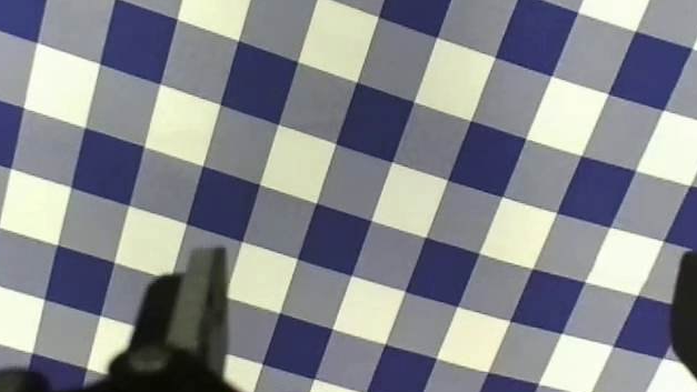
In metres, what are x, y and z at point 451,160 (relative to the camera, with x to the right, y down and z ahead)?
(0.069, -0.024, 0.555)

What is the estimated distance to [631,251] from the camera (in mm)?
590

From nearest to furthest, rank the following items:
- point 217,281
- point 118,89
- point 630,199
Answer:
point 217,281 → point 118,89 → point 630,199

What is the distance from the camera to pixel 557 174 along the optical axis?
1.856ft

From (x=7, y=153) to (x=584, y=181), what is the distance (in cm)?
38.8

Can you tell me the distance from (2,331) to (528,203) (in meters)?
0.381

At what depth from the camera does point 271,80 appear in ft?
1.722

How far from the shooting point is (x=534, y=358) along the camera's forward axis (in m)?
0.613

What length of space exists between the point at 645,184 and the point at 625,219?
0.027 m

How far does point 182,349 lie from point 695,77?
510 mm

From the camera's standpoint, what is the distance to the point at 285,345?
23.27 inches

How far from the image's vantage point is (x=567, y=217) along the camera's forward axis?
0.577 meters

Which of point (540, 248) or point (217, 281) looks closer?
point (217, 281)

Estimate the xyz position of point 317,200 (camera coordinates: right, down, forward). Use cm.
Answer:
(-2.2, 0.3, 55.6)

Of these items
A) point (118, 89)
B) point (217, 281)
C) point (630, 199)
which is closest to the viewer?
point (217, 281)

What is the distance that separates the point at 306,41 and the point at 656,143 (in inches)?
9.68

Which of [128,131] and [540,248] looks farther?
[540,248]

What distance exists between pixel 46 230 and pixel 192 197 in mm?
104

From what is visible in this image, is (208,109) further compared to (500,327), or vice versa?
(500,327)

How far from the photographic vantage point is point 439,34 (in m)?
0.525

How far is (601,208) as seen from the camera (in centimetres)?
57.7

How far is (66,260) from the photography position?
55.4cm

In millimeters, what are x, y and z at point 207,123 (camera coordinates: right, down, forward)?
(-93, -48, 531)
